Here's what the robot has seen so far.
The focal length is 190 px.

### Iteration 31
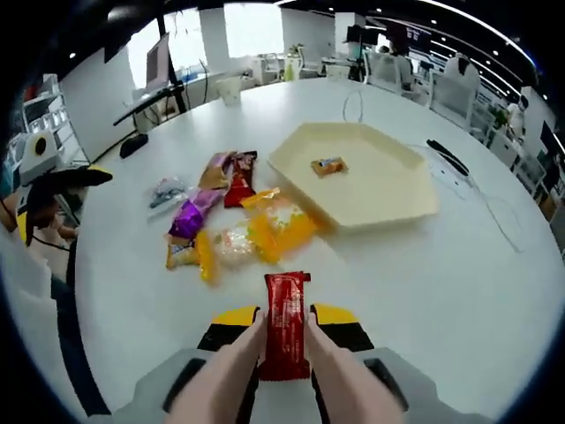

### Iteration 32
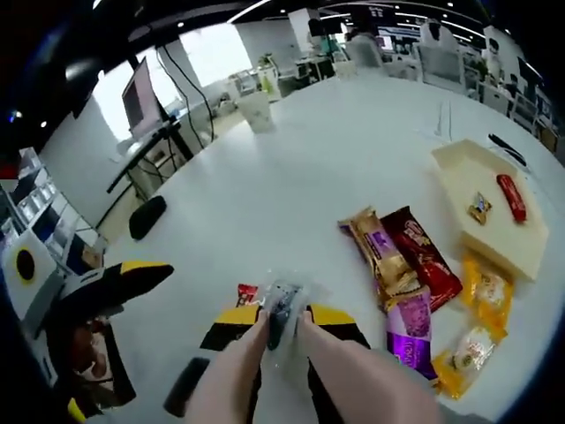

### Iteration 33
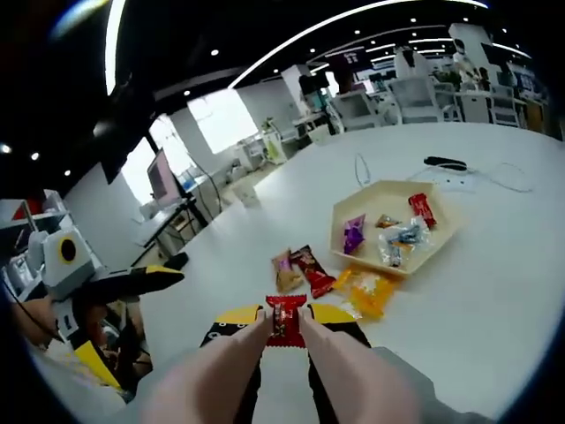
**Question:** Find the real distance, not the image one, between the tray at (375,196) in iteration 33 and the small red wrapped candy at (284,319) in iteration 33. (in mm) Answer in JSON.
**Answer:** {"estimate_mm": 299}

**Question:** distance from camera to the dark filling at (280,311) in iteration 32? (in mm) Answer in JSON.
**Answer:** {"estimate_mm": 134}

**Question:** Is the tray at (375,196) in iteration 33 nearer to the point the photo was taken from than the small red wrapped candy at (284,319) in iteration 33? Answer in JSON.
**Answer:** {"estimate": false}

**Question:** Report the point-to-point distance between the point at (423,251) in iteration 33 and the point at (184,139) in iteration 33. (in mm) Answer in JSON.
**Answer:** {"estimate_mm": 5097}

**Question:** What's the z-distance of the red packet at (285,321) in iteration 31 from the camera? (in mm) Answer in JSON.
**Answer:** {"estimate_mm": 112}

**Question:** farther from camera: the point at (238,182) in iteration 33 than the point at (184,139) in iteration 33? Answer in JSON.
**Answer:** {"estimate": false}

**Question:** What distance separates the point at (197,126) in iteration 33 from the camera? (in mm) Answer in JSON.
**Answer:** {"estimate_mm": 4113}

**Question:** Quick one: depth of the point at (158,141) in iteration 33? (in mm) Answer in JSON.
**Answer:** {"estimate_mm": 3474}

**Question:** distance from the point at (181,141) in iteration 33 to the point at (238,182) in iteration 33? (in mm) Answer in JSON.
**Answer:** {"estimate_mm": 4506}

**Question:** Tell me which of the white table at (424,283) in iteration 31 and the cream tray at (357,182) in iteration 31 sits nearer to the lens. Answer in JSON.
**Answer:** {"estimate": "white table"}

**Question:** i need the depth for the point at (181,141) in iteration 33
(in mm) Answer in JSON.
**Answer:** {"estimate_mm": 3887}

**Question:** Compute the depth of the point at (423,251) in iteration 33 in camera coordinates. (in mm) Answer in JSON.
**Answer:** {"estimate_mm": 187}

